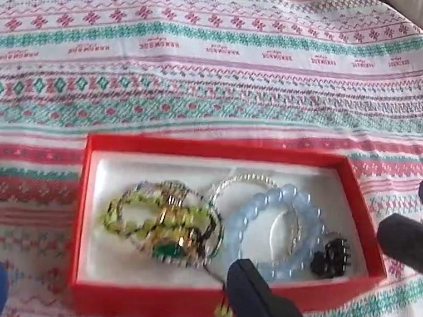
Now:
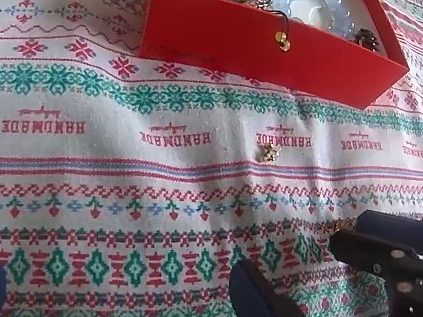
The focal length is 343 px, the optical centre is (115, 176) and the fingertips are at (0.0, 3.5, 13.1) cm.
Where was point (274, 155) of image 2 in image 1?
out of view
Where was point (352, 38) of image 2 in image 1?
[320, 258]
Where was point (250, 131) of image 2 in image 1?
out of view
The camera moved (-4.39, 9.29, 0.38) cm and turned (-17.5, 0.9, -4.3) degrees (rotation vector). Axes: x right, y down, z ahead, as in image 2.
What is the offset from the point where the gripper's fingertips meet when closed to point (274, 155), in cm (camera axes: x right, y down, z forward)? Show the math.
In image 1: out of view, so can't triangulate
Estimated depth ≈ 18.1 cm
Right of the camera ≈ 9.1 cm
Down from the camera ≈ -1.2 cm
Offset = (right, down, depth) - fingertips = (9.1, -1.2, 18.1) - (0.0, 3.5, 13.1) = (9.1, -4.7, 5.0) cm
Is that point where the fingertips would close? no
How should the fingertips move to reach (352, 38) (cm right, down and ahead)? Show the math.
In image 1: (320, 258)
Lens distortion: too large to triangulate
Estimated depth ≈ 17.9 cm
Right of the camera ≈ 16.2 cm
Down from the camera ≈ -9.4 cm
Offset = (right, down, depth) - fingertips = (16.2, -9.4, 17.9) - (0.0, 3.5, 13.1) = (16.2, -12.9, 4.8) cm
Is that point where the fingertips would close? no
